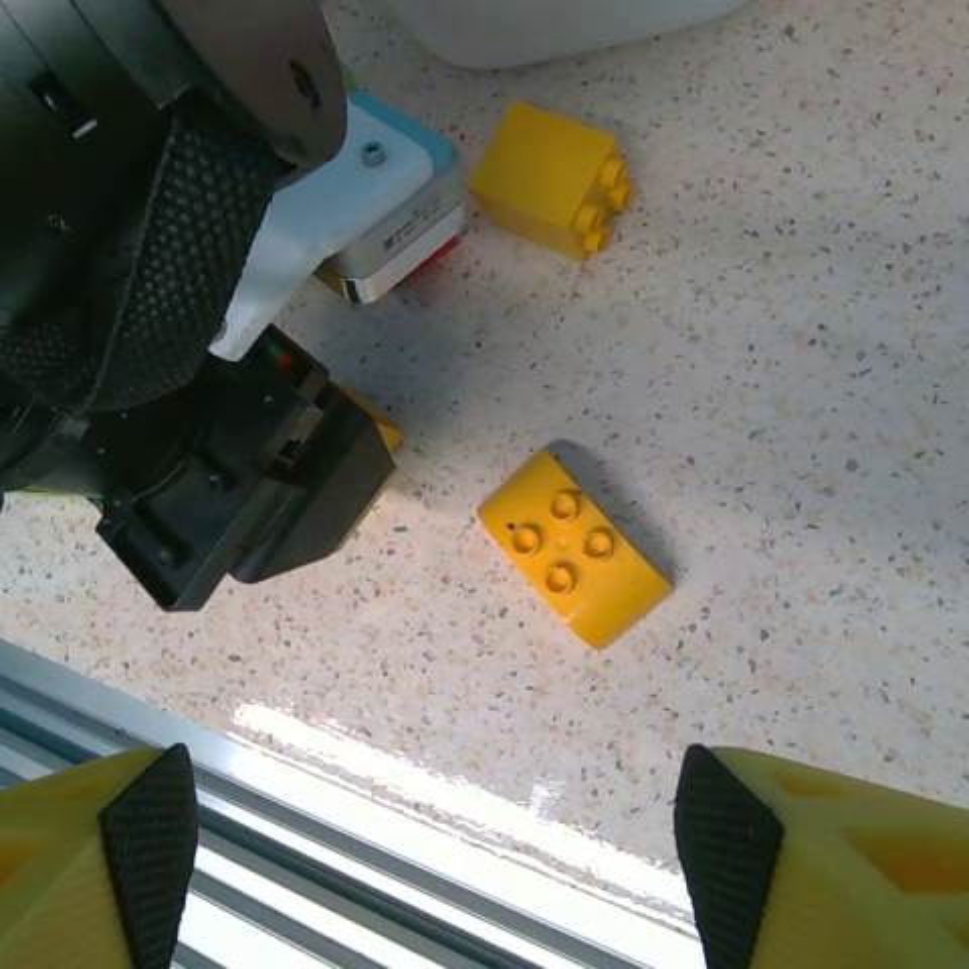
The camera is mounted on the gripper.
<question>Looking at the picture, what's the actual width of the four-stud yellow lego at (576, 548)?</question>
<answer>The four-stud yellow lego at (576, 548) is approximately 3.2cm in width.</answer>
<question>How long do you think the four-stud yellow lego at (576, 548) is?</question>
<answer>Measured end to end, the four-stud yellow lego at (576, 548) is approximately 6.1cm.</answer>
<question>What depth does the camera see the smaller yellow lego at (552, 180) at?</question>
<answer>From the lens, the smaller yellow lego at (552, 180) is about 24.8cm away.</answer>
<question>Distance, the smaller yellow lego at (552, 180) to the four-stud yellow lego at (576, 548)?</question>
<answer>The four-stud yellow lego at (576, 548) lies at a distance from the smaller yellow lego at (552, 180) of about 11.5cm.</answer>
